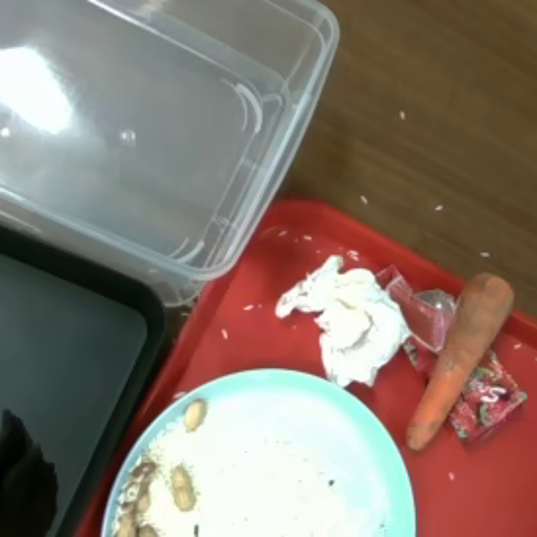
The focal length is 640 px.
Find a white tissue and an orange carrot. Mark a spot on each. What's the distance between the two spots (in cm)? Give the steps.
White tissue: pixel (361, 320), depth ≈ 40.9 cm
Orange carrot: pixel (487, 296), depth ≈ 43.1 cm
Gap in the image plane ≈ 8.6 cm
Depth gap = 43.1 - 40.9 = 2.2 cm
Straight-line distance = √(gap in the image plane² + depth gap²) = √(8.6² + 2.2²) = 8.9 cm
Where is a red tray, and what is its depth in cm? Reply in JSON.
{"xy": [514, 492], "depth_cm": 44.5}
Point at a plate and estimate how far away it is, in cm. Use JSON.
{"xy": [343, 438], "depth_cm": 41.0}
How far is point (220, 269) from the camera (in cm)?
32.0
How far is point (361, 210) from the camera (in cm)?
47.2
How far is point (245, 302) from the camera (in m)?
0.421
